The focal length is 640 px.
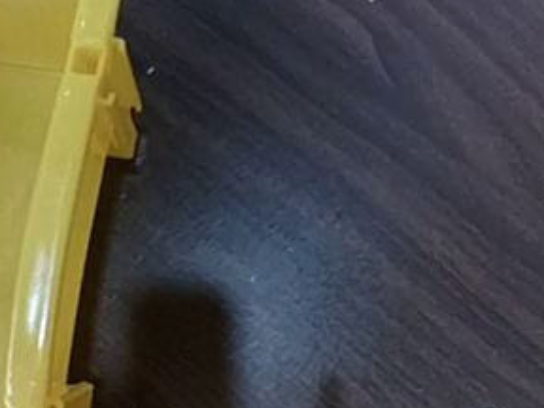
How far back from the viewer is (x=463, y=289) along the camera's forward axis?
0.223m

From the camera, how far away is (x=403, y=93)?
0.772 ft

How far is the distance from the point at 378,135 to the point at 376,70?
2.5cm

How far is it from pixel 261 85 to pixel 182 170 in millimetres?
43

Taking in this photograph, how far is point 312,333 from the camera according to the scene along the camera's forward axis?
215mm

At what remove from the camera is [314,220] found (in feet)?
0.731

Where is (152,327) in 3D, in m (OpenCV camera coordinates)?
(-0.039, 0.042, 0.210)

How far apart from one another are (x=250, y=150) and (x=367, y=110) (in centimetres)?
4.6

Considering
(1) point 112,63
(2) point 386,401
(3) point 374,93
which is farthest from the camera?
(3) point 374,93

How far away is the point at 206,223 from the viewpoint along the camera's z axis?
21.9 centimetres

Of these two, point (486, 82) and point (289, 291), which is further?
point (486, 82)

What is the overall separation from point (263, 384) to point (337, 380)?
0.025 meters

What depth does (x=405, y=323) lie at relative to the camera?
21.9 cm

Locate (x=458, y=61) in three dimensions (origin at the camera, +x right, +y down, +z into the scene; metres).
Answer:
(0.074, -0.054, 0.240)

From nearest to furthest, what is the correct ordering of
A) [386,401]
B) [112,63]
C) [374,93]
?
[112,63], [386,401], [374,93]

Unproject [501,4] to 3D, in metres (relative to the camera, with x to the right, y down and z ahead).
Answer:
(0.097, -0.081, 0.248)

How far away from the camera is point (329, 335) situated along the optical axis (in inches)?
8.48

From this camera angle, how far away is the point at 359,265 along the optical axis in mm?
221

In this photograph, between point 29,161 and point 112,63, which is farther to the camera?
point 29,161

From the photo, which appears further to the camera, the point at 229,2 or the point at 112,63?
the point at 229,2

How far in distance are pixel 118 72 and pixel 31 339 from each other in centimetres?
7.1

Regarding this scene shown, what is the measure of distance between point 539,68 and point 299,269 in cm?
12.8

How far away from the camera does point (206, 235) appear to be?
0.715ft
